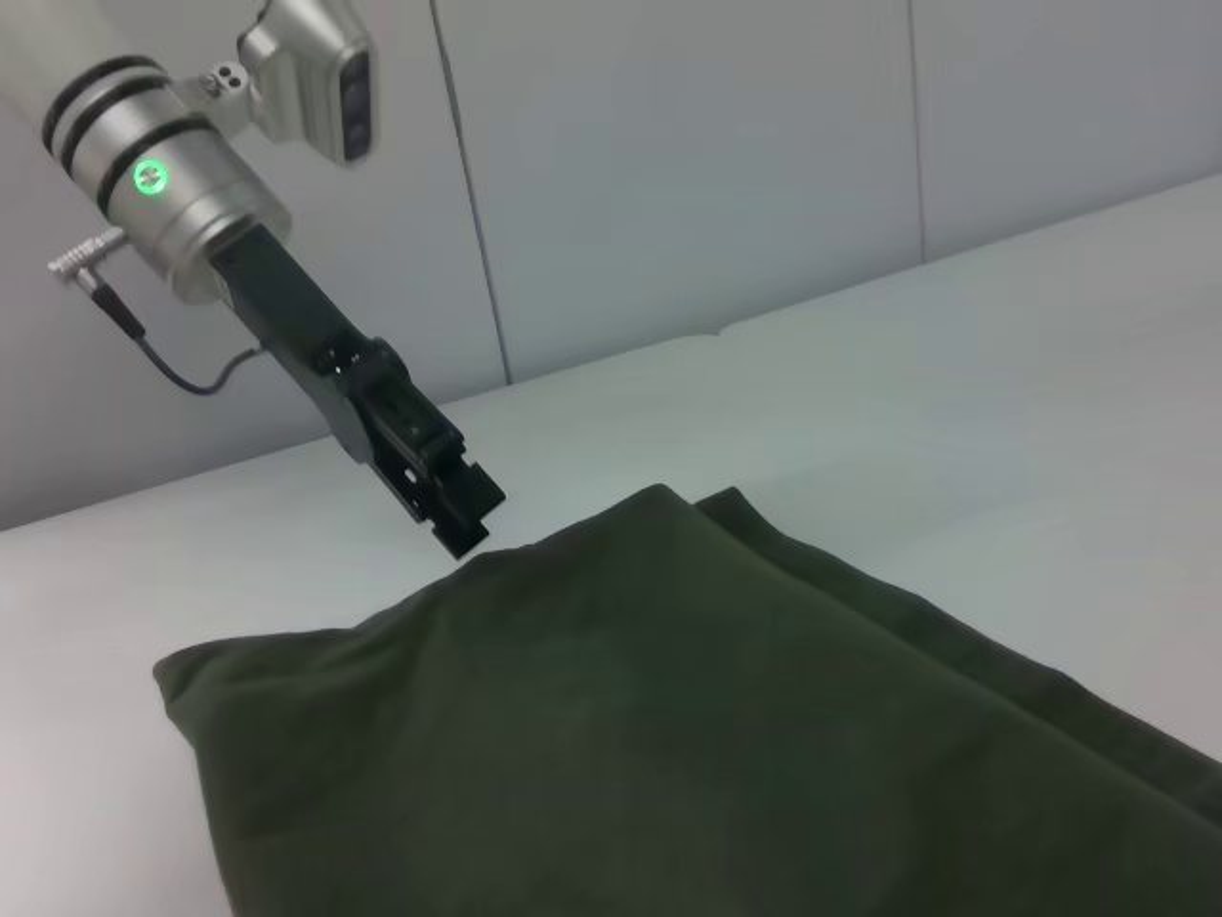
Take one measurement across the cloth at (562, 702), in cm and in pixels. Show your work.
Real span ≈ 34.5 cm
Edges: (167, 702), (1102, 702)
Span in pixels = 1102 − 167 = 935 px
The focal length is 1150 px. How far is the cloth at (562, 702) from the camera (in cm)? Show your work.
Depth = focal length × real span / span in pixels = 1150 × 34.5 / 935 = 42.4 cm
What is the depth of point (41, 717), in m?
0.474
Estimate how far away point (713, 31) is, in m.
0.840
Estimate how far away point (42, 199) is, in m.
0.691
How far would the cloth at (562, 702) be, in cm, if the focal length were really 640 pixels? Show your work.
Depth = focal length × real span / span in pixels = 640 × 34.5 / 935 = 23.6 cm
